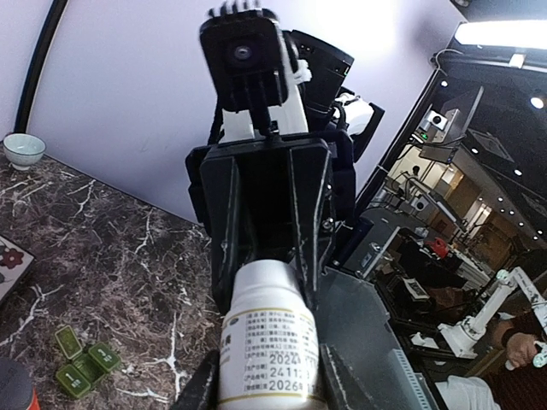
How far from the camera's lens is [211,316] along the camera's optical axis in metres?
0.50

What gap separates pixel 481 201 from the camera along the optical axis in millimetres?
4169

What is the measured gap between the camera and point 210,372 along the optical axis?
0.07 m

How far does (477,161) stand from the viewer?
438.8cm

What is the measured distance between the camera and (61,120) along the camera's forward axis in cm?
65.7

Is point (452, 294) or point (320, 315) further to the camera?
point (452, 294)

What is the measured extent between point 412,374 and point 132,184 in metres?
0.91

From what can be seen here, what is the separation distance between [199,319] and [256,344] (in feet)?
1.47

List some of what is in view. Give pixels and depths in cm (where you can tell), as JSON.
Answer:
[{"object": "containers", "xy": [83, 368], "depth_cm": 28.4}, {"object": "red bottle", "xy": [12, 389]}]

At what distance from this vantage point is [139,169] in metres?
0.74

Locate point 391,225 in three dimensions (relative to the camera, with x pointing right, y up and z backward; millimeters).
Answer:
(424, -66, -929)

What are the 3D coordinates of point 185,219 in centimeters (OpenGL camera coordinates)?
(-21.0, -3.5, -74.0)

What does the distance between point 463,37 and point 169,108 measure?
74.9 centimetres

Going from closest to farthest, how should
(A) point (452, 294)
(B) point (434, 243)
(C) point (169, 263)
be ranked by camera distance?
(C) point (169, 263), (A) point (452, 294), (B) point (434, 243)

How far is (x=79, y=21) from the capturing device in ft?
1.81

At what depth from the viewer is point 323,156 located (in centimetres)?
14.5

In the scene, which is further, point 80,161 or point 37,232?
point 80,161

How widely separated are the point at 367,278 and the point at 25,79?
4.156ft
